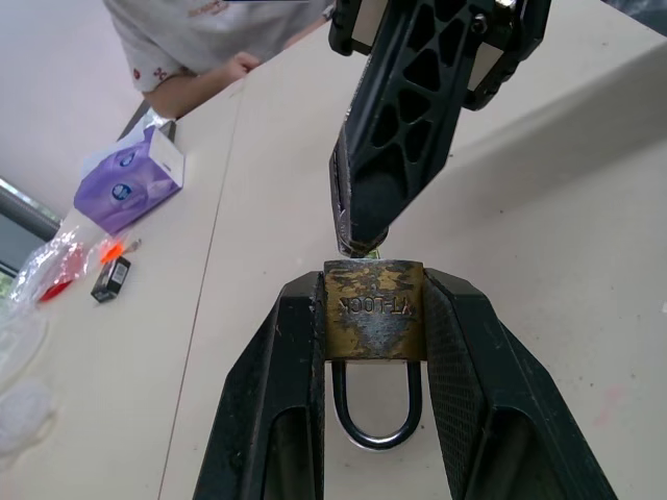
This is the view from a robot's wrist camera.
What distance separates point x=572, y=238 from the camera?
7.7 in

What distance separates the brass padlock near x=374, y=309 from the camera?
3.7 in

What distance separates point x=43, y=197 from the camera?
33.1 in

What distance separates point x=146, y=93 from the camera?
32.2 in

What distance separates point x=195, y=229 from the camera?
15.8 in

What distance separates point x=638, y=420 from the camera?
5.6 in

